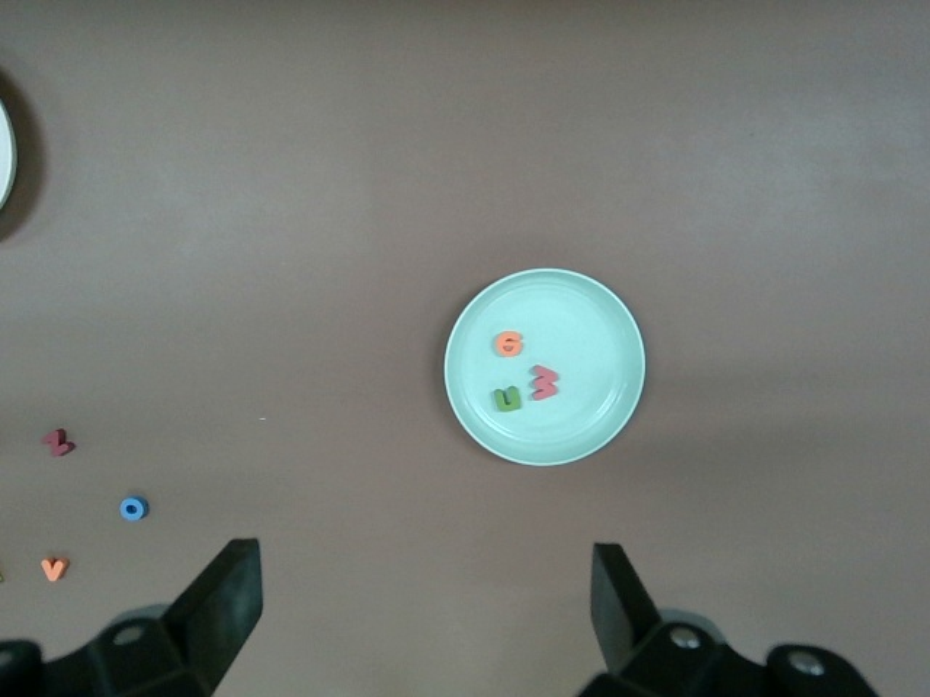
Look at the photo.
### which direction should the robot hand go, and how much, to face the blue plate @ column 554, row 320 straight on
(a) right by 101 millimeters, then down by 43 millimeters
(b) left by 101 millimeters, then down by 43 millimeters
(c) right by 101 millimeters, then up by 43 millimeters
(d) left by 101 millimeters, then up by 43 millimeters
c

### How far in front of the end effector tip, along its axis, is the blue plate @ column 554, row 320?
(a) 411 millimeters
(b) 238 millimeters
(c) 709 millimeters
a

